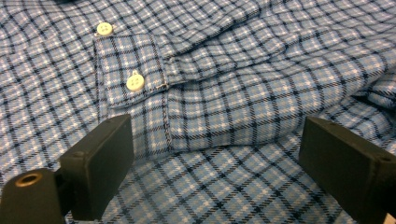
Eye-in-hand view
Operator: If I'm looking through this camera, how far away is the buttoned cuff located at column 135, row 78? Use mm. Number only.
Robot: 112
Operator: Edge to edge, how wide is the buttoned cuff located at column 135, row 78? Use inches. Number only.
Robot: 1.3
